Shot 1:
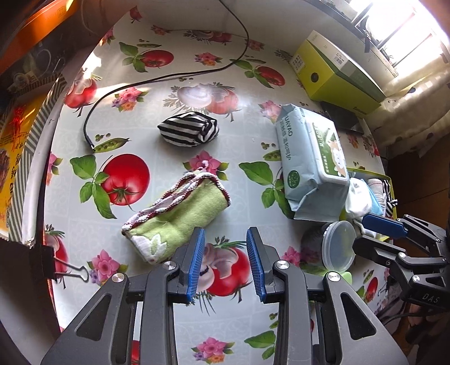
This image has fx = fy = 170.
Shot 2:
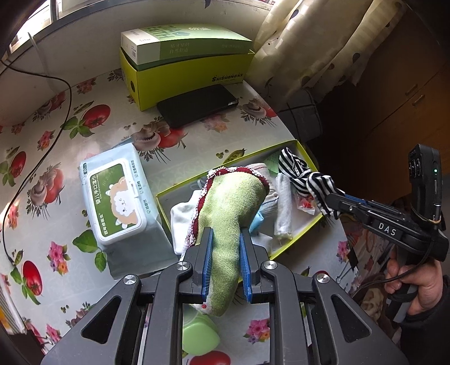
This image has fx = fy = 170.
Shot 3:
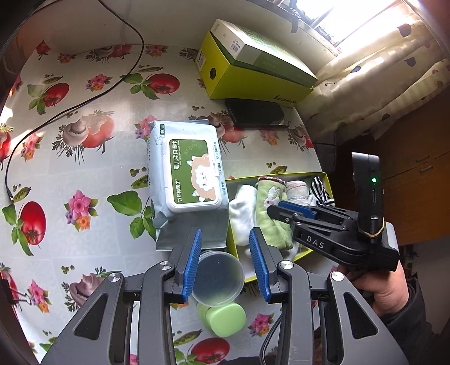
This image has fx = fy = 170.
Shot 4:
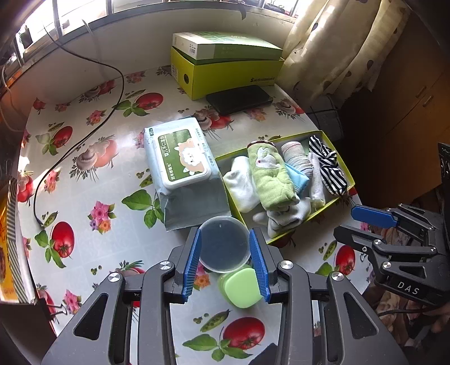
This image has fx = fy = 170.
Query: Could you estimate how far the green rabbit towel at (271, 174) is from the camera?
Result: 24.6 centimetres
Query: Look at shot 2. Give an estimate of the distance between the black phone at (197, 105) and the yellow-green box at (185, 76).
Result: 6.7 centimetres
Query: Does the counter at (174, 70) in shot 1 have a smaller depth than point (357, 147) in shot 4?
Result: yes
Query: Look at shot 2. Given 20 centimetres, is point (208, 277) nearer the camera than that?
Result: yes
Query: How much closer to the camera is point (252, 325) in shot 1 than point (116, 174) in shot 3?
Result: 3.4 centimetres
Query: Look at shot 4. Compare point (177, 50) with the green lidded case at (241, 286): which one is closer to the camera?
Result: the green lidded case at (241, 286)
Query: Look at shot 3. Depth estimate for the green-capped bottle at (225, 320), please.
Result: 16.7 centimetres
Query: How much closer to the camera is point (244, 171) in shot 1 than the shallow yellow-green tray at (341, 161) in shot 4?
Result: 9.7 centimetres
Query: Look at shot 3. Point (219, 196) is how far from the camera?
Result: 20.1 centimetres
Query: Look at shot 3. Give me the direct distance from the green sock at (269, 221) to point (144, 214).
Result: 17.3 centimetres
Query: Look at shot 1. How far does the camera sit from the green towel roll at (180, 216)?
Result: 16.9 centimetres
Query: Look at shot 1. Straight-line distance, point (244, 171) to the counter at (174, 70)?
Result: 22.7 centimetres
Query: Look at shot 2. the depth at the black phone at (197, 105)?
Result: 31.5 centimetres
